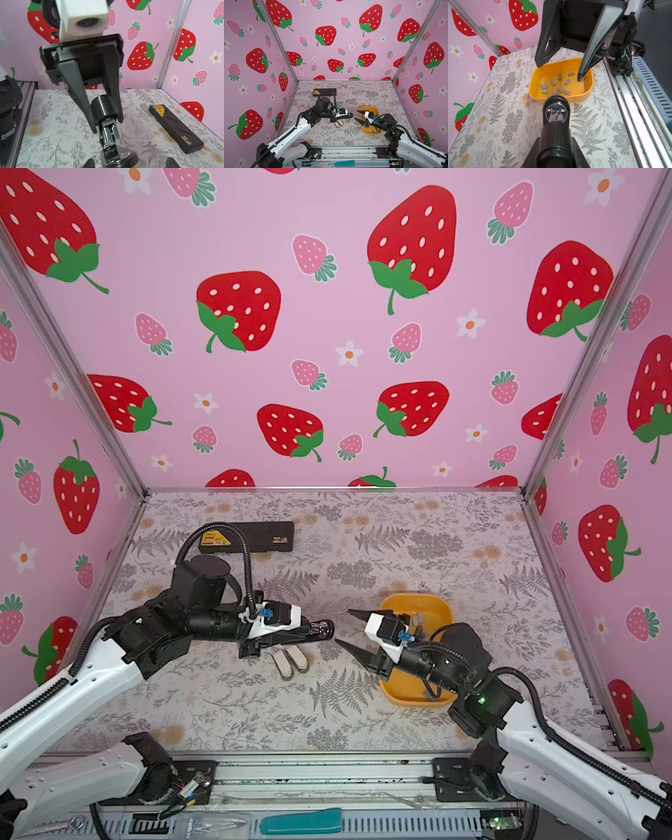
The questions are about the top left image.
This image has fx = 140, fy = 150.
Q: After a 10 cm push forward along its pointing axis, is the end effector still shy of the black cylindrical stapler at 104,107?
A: Nope.
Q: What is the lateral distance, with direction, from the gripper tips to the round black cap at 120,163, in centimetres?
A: 0.8 cm left.
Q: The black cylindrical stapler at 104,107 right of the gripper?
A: Nope.
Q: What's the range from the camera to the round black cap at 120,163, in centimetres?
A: About 12.5 cm.
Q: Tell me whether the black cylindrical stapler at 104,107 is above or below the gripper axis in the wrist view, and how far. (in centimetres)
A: 0.6 cm up.
